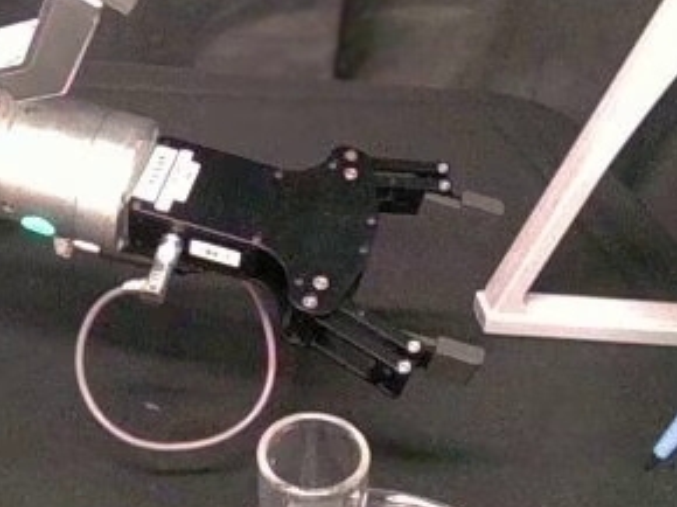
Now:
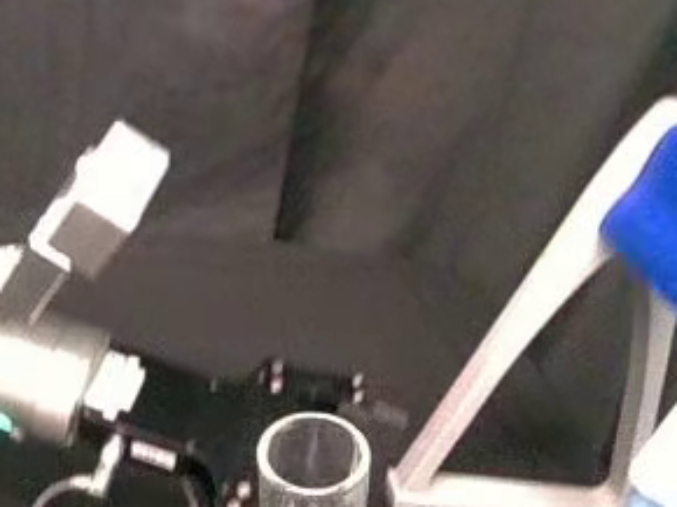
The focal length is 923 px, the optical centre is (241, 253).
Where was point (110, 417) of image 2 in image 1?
[164, 209]
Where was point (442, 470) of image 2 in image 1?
[534, 290]
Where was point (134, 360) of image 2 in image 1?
[187, 154]
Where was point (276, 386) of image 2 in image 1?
[351, 174]
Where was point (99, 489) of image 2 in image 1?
[155, 292]
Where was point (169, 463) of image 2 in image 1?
[233, 260]
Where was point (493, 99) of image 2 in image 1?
out of view
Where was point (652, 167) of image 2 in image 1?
out of view
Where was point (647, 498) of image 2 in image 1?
out of view
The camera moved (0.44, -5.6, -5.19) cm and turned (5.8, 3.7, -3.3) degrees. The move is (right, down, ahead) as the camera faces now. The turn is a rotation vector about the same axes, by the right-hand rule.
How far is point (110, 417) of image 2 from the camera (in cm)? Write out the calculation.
Match in image 1: (164, 209)
Lens distortion: small
With the camera's turn undone = (164, 209) rotated by (-5.8, -3.7, 3.3) degrees = (104, 296)
Parallax in y = 296 - 417 = -121 px
Pixels from centre = 296 - 253 = 43 px
Depth = (focal length · move down - pixels from centre · move ahead) / parallax = (923 · (-5.6) - 43 · (-5.19)) / (-121) = (-5168.8 - (-223.17)) / (-121) = -4945.63 / (-121) = 40.9 cm
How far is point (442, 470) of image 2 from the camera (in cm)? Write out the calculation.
Match in image 1: (534, 290)
Lens distortion: small
With the camera's turn undone = (534, 290) rotated by (-5.8, -3.7, 3.3) degrees = (467, 398)
Parallax in y = 398 - 470 = -72 px
Pixels from centre = 398 - 253 = 145 px
Depth = (focal length · move down - pixels from centre · move ahead) / parallax = (923 · (-5.6) - 145 · (-5.19)) / (-72) = (-5168.8 - (-752.55)) / (-72) = -4416.25 / (-72) = 61.3 cm
